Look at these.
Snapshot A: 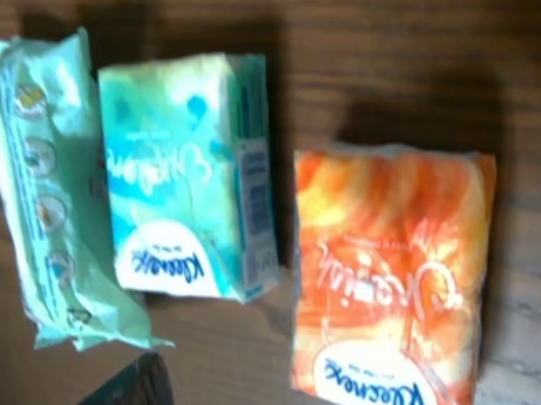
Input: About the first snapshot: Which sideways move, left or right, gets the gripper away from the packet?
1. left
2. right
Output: 2. right
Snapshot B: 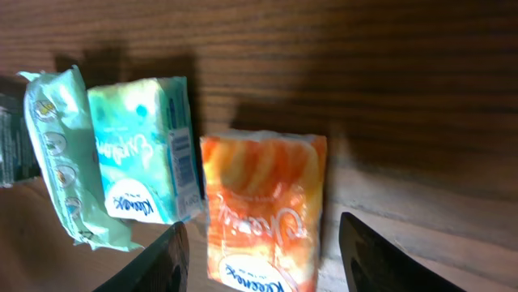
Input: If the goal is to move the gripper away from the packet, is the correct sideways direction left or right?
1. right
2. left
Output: 1. right
